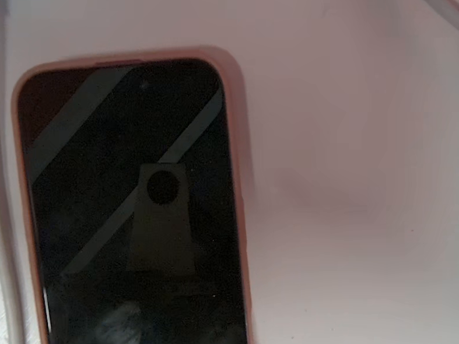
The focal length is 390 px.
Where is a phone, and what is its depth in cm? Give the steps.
Pixel: (123, 125)
Endpoints: (36, 292), (245, 272)
Size in the image = sqrt((245 - 36)^2 + (292 - 272)^2) = 210 px
Actual size ≈ 7.2 cm
Depth = focal length * actual size / size in the image = 390 * 7.2 / 210 = 13.4 cm
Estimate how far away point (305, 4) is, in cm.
14.7
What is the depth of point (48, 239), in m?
0.132
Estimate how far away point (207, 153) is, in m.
0.137
